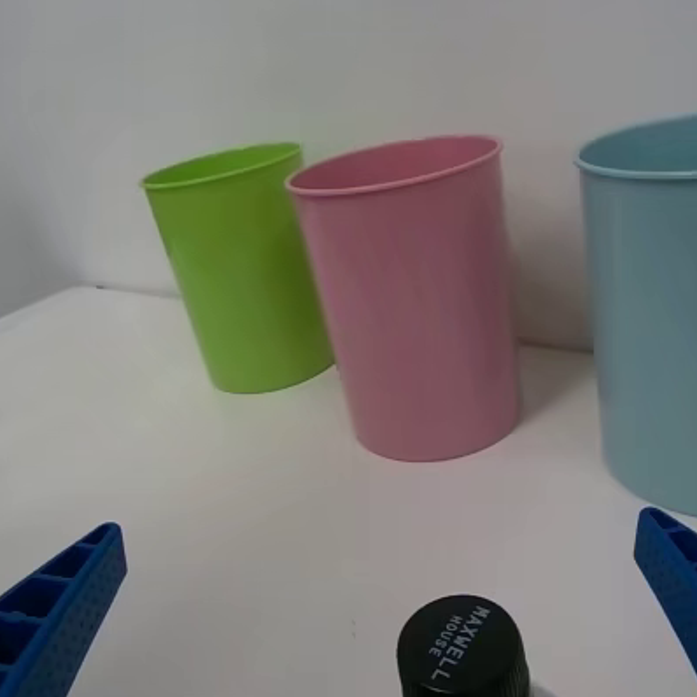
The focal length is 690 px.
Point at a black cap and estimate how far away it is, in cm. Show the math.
Position in the image: (466, 669)
Edges: (402, 687), (527, 668)
Span in pixels = sqrt((527 - 402)**2 + (687 - 668)**2) = 126 px
Real span ~ 2.9 cm
Distance = focal length * real span / span in pixels = 690 * 2.9 / 126 = 15.9 cm
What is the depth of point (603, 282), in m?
0.42
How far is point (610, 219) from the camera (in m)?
0.39
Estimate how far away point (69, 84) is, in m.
0.95
